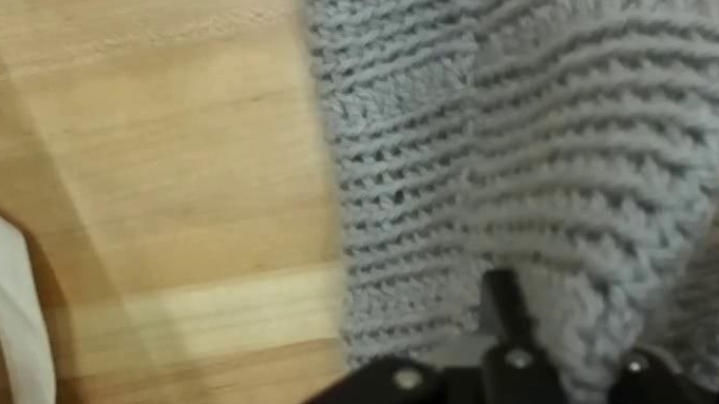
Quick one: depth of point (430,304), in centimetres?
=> roughly 23.9 centimetres
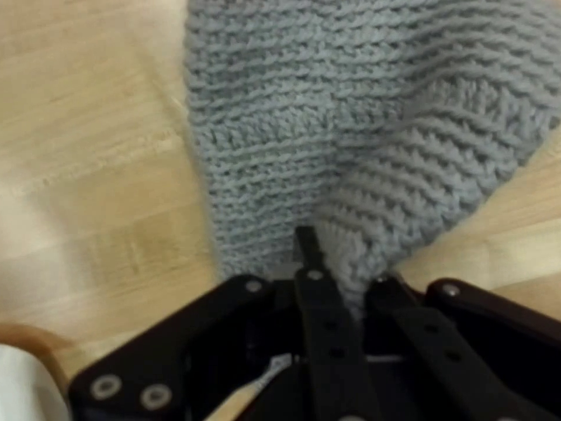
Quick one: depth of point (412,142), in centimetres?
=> roughly 14.2 centimetres
